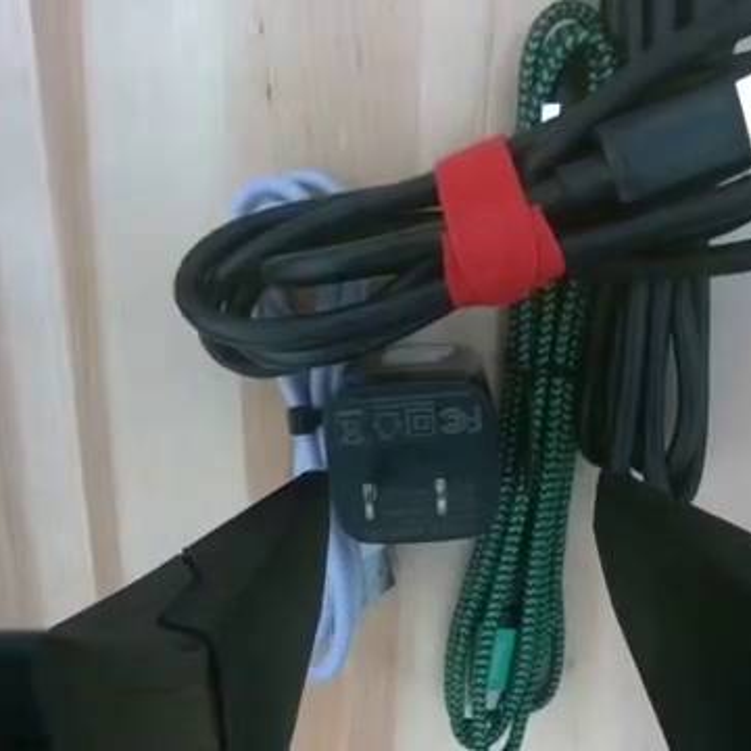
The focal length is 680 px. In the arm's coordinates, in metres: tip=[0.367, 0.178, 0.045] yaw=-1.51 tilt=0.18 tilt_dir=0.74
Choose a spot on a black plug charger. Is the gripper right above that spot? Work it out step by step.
Black plug charger: at (409, 451)
Spot straight below the gripper: (467, 467)
Offset right in the image: about -0.010 m
Offset up in the image: about 0.004 m
Image right, in the arm's axes = (cos(yaw), sin(yaw)) = (cos(-1.51), sin(-1.51)) = (0.061, -0.998)
Image up, in the arm's axes = (-sin(yaw), cos(yaw)) = (0.998, 0.061)
Move = offset right * image right + offset up * image up = -0.010 * (0.061, -0.998) + 0.004 * (0.998, 0.061) = (0.003, 0.010) m
New position = tip + move = (0.367, 0.178) + (0.003, 0.010) = (0.370, 0.188) m
Length of the move = sqrt(0.003^2 + 0.010^2) = 0.010 m
Lined up (within 0.02 m)? 0.010 < 0.02, so yes
